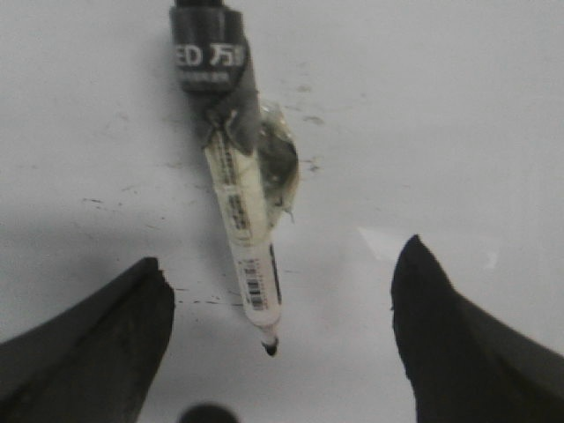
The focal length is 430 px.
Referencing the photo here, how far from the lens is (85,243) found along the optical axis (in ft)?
0.580

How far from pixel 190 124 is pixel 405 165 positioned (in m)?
0.078

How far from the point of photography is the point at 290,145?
14.6 centimetres

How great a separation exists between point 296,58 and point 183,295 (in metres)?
0.111

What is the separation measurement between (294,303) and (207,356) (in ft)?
0.173

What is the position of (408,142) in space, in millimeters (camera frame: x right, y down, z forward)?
(44, -17, 152)

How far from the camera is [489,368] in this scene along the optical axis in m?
0.072

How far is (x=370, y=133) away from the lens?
0.151m

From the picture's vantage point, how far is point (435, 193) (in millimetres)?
160

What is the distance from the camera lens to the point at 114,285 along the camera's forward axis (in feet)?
0.313

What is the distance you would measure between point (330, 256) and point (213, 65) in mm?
94

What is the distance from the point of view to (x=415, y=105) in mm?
145

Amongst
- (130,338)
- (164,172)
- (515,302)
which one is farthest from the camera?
(515,302)

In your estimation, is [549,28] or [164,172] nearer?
[549,28]

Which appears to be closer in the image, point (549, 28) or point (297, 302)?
point (549, 28)

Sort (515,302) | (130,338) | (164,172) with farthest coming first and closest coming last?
(515,302)
(164,172)
(130,338)

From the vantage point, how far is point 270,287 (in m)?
0.155

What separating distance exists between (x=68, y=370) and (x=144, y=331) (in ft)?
0.105

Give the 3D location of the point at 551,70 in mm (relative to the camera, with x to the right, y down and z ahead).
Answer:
(85, -39, 139)

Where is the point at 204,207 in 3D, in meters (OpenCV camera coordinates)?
(-0.031, 0.006, 0.168)

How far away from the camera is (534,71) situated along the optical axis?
139 millimetres

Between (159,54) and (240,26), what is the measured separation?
4.0 centimetres

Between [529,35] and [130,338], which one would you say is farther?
[529,35]
